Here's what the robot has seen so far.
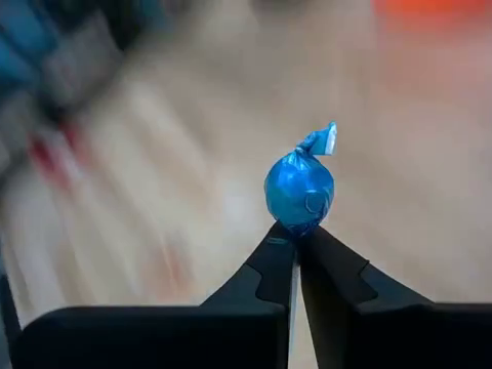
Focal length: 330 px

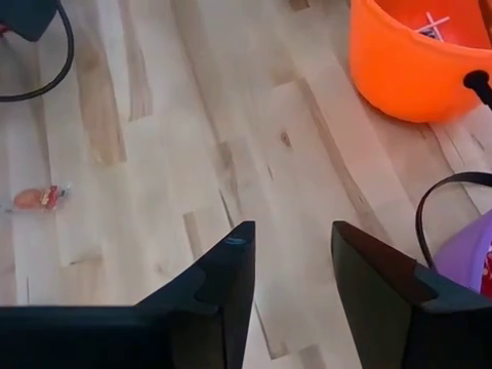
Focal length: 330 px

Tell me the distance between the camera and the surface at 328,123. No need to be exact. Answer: Approximately 36 centimetres.
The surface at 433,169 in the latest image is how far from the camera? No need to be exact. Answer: Approximately 32 centimetres.
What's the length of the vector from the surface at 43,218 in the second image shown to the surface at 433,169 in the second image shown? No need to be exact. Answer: Approximately 41 centimetres.
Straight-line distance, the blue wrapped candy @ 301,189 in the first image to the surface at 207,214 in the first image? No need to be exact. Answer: Approximately 25 centimetres.
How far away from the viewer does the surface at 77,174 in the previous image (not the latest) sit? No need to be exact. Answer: Approximately 46 centimetres.
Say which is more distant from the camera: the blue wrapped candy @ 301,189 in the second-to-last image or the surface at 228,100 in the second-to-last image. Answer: The surface at 228,100 in the second-to-last image.
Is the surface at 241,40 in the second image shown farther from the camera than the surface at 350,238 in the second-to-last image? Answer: Yes.
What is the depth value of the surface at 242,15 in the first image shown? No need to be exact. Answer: Approximately 44 centimetres.
